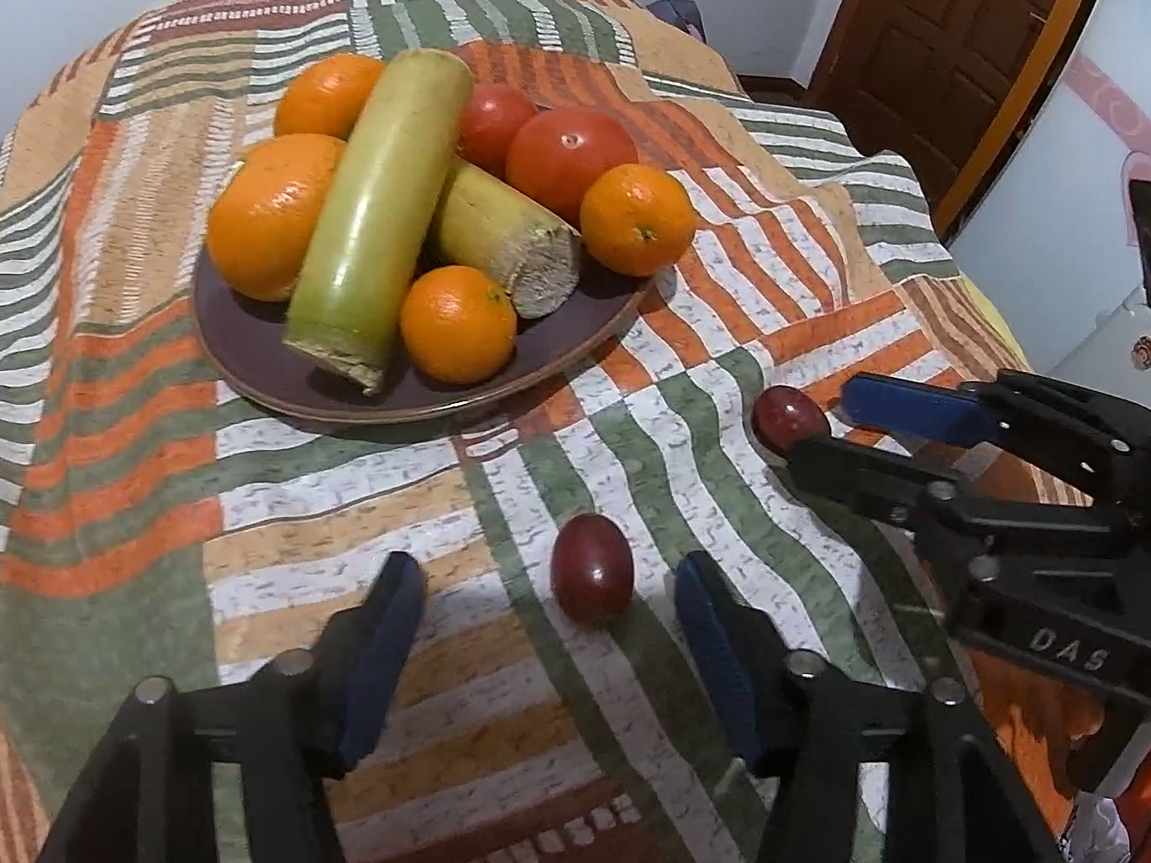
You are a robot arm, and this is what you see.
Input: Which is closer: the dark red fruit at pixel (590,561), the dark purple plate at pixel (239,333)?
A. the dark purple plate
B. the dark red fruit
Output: B. the dark red fruit
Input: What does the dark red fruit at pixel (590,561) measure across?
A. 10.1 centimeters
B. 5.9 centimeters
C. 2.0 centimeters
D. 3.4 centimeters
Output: C. 2.0 centimeters
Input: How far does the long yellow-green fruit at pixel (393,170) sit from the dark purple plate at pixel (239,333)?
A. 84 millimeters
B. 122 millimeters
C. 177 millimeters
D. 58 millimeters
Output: A. 84 millimeters
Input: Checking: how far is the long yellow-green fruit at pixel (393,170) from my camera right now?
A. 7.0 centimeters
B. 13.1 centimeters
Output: B. 13.1 centimeters
